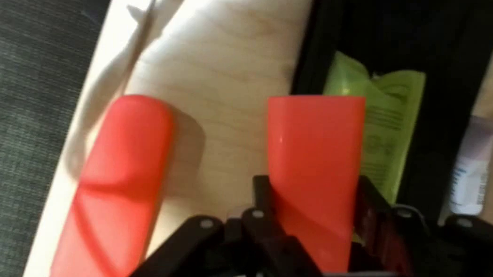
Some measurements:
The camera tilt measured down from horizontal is 80°.
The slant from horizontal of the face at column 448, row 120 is 2°.
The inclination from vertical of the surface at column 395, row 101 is 68°.
